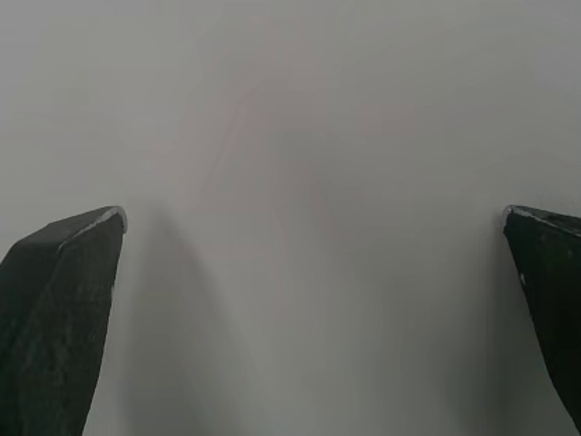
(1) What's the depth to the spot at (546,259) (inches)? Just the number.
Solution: 3.5
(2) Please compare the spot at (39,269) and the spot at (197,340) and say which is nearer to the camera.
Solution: spot at (39,269)
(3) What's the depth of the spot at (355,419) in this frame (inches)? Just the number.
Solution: 4.0
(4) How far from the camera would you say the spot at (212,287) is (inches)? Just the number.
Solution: 4.5
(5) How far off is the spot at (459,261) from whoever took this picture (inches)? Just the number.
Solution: 4.2
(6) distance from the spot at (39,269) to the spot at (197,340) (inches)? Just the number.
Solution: 1.8
